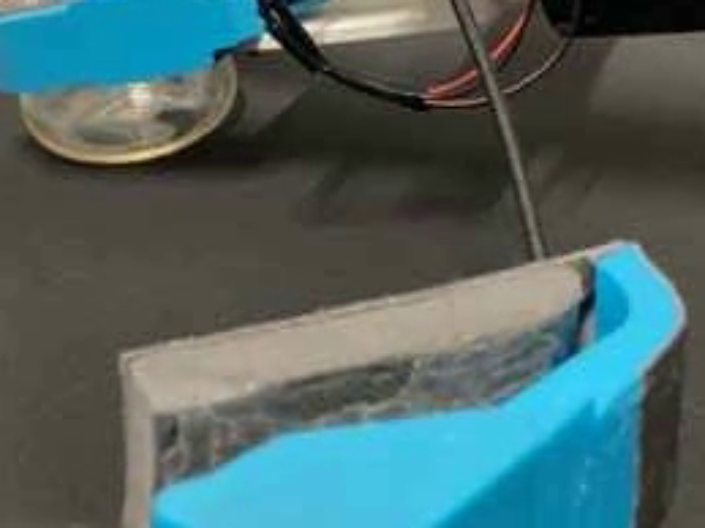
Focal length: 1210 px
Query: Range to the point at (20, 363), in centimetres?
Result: 34.6
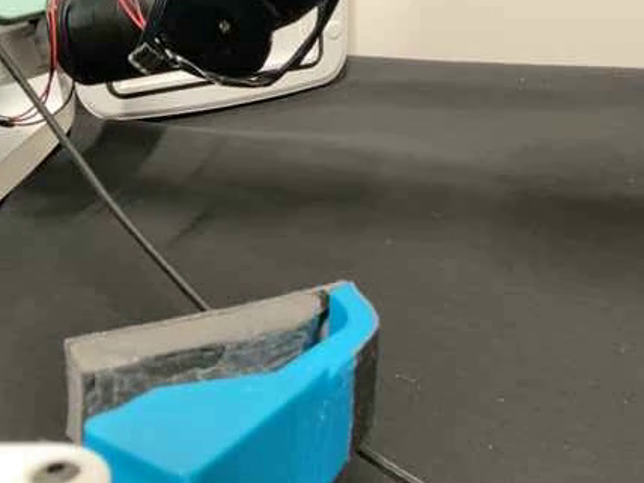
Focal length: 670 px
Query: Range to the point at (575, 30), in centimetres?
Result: 67.9
